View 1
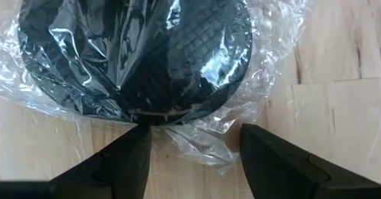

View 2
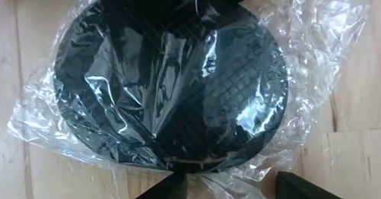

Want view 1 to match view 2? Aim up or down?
up
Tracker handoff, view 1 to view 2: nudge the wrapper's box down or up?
down
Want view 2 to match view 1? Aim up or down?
down
